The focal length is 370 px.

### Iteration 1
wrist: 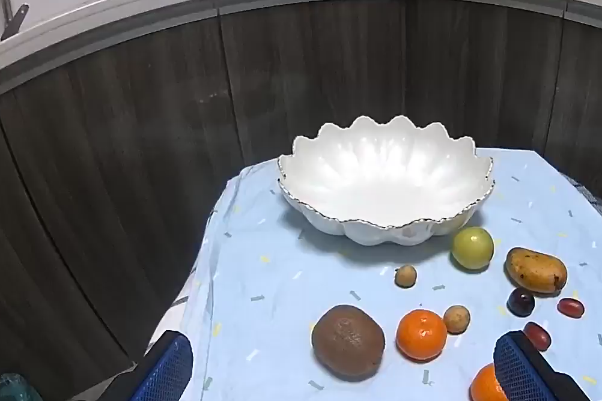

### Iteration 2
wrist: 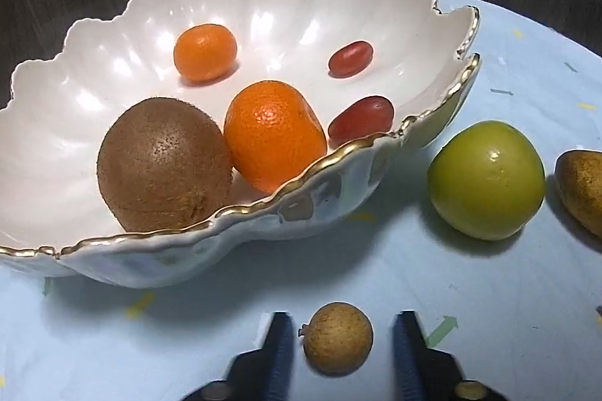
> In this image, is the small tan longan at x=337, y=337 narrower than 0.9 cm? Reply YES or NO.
NO
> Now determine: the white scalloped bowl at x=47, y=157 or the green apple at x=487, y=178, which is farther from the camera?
white scalloped bowl
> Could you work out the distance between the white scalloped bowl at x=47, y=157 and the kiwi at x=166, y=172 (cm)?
13.8
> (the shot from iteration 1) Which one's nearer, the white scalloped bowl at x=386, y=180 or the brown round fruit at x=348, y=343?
brown round fruit
